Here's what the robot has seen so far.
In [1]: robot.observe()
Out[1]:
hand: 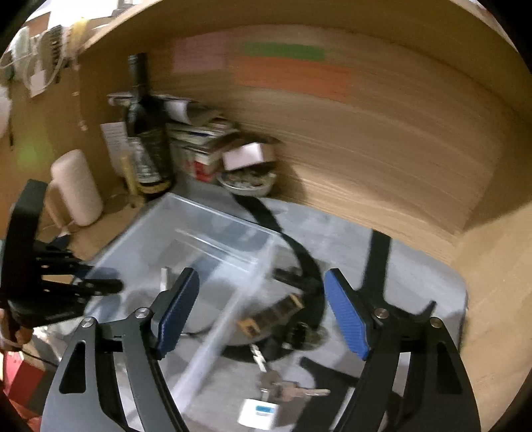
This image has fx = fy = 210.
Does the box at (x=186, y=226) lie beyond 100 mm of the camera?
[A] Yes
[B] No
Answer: [A] Yes
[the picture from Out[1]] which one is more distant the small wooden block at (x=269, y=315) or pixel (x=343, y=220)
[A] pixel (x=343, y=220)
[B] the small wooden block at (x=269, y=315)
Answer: [A] pixel (x=343, y=220)
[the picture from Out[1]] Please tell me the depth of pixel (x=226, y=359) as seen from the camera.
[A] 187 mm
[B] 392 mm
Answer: [A] 187 mm
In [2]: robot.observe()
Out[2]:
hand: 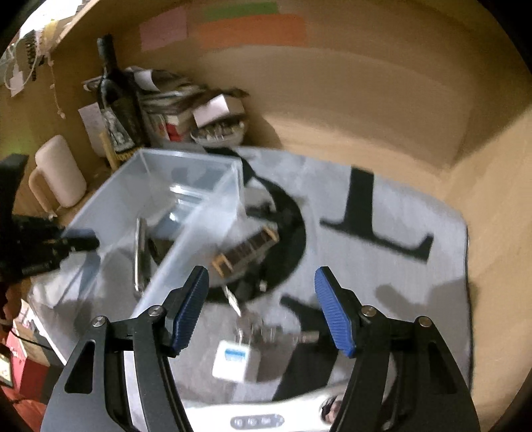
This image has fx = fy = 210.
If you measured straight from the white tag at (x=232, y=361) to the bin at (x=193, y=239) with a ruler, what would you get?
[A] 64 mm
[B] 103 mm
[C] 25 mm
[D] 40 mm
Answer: [B] 103 mm
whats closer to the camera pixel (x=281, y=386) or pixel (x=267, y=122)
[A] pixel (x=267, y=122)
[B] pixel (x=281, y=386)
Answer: [B] pixel (x=281, y=386)
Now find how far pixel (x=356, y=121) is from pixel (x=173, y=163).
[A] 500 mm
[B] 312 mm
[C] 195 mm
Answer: [B] 312 mm
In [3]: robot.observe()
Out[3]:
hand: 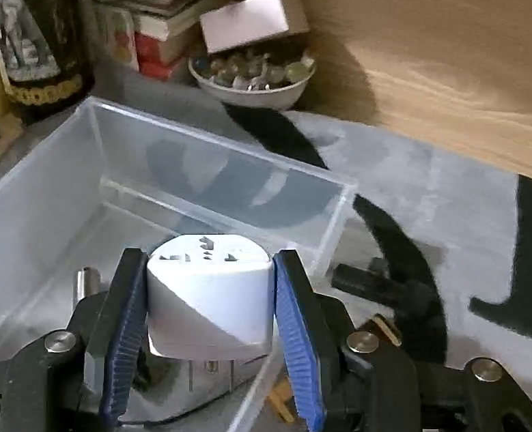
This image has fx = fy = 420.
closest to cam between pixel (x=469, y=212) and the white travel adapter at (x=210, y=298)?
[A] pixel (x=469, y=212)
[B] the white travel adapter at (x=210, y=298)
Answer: [B] the white travel adapter at (x=210, y=298)
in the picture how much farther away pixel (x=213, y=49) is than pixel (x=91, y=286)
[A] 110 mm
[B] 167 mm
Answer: [A] 110 mm
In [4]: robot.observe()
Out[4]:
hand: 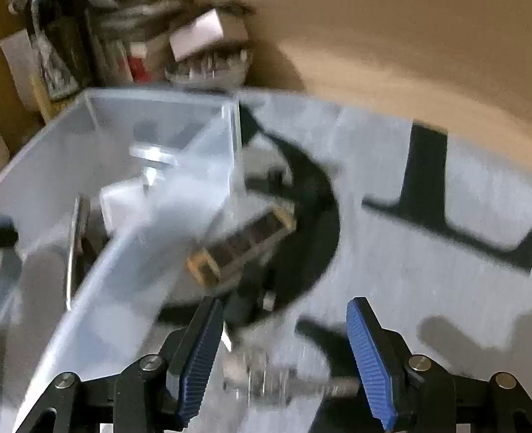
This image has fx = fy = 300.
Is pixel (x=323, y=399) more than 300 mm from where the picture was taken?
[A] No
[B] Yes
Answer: [A] No
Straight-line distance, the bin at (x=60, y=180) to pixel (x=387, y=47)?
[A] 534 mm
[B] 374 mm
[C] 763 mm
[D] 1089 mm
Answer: [B] 374 mm
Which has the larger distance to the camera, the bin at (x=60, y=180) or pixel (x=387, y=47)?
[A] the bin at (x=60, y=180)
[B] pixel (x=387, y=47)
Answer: [B] pixel (x=387, y=47)
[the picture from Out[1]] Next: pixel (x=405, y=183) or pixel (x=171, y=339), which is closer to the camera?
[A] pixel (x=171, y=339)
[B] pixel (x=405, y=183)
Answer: [A] pixel (x=171, y=339)
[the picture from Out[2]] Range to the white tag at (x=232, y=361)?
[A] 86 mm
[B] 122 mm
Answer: [B] 122 mm
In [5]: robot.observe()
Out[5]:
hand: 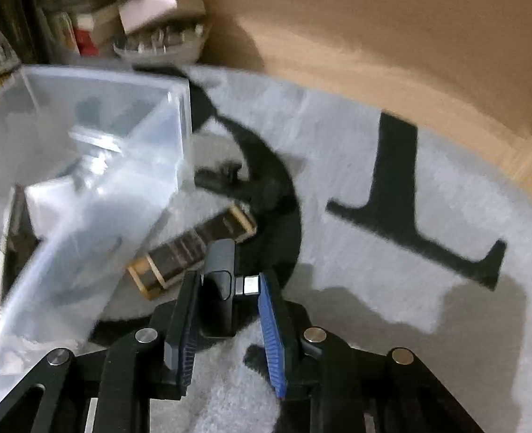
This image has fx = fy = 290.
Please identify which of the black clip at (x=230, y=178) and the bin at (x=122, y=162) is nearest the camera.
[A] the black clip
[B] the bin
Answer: [B] the bin
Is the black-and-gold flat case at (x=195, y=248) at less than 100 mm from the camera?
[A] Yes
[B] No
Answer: [B] No
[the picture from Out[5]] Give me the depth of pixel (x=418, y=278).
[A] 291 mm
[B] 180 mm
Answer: [B] 180 mm
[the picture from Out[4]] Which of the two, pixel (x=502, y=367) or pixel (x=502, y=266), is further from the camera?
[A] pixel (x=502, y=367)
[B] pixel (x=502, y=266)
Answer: [B] pixel (x=502, y=266)
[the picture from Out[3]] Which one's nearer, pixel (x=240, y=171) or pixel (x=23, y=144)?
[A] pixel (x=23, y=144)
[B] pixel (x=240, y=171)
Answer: [B] pixel (x=240, y=171)
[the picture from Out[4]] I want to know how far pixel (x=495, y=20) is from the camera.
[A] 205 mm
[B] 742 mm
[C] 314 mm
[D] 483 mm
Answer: [A] 205 mm
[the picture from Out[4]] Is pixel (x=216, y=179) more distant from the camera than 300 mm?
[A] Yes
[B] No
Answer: [B] No
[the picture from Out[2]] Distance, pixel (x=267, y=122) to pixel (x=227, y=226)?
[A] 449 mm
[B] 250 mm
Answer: [B] 250 mm
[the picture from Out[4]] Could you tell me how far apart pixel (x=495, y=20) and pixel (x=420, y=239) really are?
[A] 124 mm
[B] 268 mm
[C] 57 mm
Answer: [B] 268 mm
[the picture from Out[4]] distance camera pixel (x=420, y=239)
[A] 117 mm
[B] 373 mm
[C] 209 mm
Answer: [C] 209 mm
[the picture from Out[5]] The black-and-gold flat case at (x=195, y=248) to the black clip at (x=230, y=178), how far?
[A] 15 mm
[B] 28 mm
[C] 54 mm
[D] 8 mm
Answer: [C] 54 mm
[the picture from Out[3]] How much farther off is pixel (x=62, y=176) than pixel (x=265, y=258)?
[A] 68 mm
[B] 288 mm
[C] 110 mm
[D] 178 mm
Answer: [C] 110 mm
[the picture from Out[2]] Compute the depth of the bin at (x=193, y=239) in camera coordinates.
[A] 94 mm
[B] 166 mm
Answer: [B] 166 mm
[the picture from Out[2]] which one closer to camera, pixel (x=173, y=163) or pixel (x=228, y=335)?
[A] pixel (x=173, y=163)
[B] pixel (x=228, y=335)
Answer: [B] pixel (x=228, y=335)
